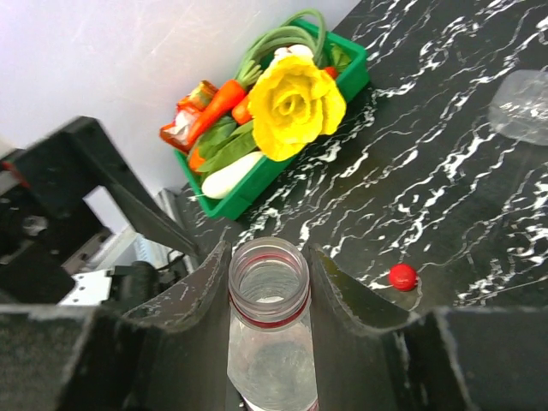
<question>Is the camera more than 44 centimetres away from point (235, 128)? Return JSON.</question>
<answer>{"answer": true}</answer>
<question>How far is point (324, 52) from where the picture was taken (cm)? Return JSON.</question>
<answer>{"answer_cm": 58.9}</answer>
<question>Which is further off, point (186, 182) or point (432, 99)? Return JSON.</question>
<answer>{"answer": "point (186, 182)"}</answer>
